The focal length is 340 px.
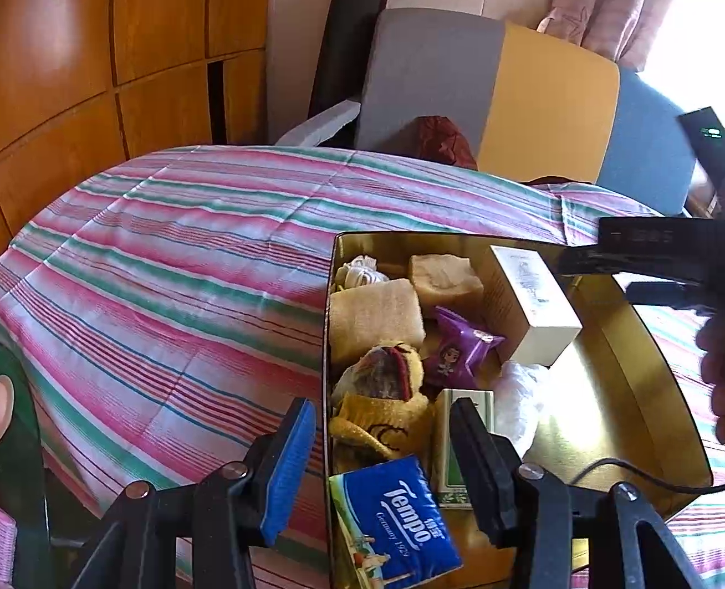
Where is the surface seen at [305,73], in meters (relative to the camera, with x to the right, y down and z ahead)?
(-0.240, -0.888, 1.148)

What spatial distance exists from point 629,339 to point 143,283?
0.493m

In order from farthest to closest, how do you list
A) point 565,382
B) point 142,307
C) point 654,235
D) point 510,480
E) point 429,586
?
point 142,307
point 565,382
point 429,586
point 654,235
point 510,480

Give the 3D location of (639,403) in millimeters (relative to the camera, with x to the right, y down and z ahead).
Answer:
(251, 96, 223)

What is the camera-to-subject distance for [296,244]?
366mm

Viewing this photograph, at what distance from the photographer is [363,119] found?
0.961 meters

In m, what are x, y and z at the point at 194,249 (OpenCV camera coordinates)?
(-0.193, -0.053, 0.355)

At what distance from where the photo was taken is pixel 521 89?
770mm

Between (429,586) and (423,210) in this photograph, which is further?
(423,210)

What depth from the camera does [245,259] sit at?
346 millimetres

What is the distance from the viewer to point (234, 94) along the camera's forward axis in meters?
0.995

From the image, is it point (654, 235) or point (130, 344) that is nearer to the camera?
point (654, 235)

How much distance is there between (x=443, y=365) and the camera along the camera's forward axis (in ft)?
0.727

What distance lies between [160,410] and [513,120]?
3.378 ft

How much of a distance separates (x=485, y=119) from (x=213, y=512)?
3.419ft

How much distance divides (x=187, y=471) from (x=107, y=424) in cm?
8.5

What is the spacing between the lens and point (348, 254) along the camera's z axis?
1.004ft

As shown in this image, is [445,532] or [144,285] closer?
[445,532]

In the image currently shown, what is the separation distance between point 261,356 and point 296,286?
0.272 ft

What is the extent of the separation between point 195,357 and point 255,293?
85mm

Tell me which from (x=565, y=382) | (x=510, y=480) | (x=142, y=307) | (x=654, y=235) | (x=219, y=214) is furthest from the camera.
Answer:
(x=219, y=214)

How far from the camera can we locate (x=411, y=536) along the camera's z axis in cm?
14.1

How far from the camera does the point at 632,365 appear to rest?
239 millimetres
